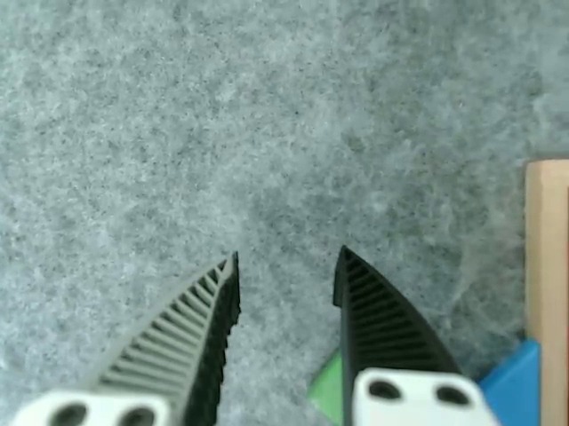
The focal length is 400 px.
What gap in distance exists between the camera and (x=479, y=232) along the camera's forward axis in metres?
0.140

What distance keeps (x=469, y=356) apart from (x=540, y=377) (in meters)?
0.022

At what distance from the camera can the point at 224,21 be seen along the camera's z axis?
0.140 metres

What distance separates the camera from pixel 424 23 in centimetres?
13.8

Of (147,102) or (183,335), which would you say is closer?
(183,335)

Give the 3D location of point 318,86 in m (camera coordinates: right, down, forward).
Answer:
(0.015, -0.042, 0.139)

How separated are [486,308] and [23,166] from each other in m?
0.172

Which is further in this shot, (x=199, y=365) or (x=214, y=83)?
(x=214, y=83)

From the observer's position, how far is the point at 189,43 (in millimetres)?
140

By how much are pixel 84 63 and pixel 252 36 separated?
2.34 inches

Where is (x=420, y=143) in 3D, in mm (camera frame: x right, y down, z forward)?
(49, -23, 138)

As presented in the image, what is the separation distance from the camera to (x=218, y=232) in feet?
0.472

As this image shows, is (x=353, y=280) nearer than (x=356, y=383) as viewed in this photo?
No

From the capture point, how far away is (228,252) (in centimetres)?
14.4

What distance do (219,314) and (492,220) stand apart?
3.93 inches

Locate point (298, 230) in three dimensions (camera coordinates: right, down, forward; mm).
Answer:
(8, 7, 143)

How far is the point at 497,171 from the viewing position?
0.453 feet

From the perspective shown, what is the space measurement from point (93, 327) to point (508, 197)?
0.154m

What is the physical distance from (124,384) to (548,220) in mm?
128

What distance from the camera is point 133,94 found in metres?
0.142

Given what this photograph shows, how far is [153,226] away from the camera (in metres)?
0.145
